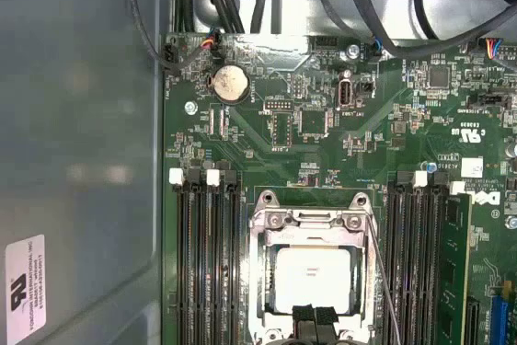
<question>If the cpu were mistakenly moved to exactly where the round coin battery seen at 228,82 is, would it shift to the left or right?</question>
<answer>left</answer>
<question>If something were placed exactly halfway between the round coin battery seen at 228,82 and the cpu, would it appear to the right of the round coin battery seen at 228,82?</question>
<answer>yes</answer>
<question>A caption banner slides in from one edge of the photo. From which edge, bottom or top, must it come to cover the thin metal retaining lever before the round coin battery seen at 228,82?</question>
<answer>bottom</answer>
